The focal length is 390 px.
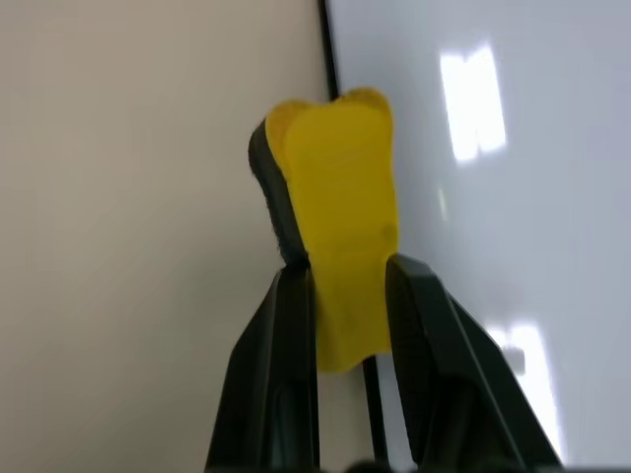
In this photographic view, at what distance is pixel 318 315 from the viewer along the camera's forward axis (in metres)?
0.10

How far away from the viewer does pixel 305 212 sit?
0.09 m

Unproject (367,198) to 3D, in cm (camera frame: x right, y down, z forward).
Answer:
(1.4, -0.9, 9.6)

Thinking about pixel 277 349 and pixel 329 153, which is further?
pixel 329 153

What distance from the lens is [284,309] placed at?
75 millimetres

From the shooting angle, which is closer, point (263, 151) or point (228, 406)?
point (228, 406)

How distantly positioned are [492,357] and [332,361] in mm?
42

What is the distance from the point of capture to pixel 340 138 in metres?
0.10

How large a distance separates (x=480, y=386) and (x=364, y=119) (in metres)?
0.07

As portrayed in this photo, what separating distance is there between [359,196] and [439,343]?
4.2cm

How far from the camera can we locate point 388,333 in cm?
10.0

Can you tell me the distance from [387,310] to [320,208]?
0.03 metres

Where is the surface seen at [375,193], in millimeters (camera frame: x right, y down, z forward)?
(16, -11, 97)

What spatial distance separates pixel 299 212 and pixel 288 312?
0.092 ft

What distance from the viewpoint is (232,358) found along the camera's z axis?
69mm

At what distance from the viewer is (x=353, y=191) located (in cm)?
9.5

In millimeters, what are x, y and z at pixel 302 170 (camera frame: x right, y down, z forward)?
(-2, -16, 93)

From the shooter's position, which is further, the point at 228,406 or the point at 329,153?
the point at 329,153

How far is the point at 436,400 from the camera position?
0.06 m

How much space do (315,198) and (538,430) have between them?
6.2cm

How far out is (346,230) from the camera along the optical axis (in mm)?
95
